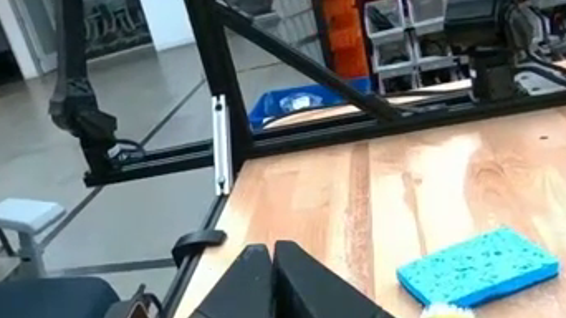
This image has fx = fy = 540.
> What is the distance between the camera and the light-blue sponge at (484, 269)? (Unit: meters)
0.418 m
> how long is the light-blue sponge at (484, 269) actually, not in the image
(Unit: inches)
4.2 in
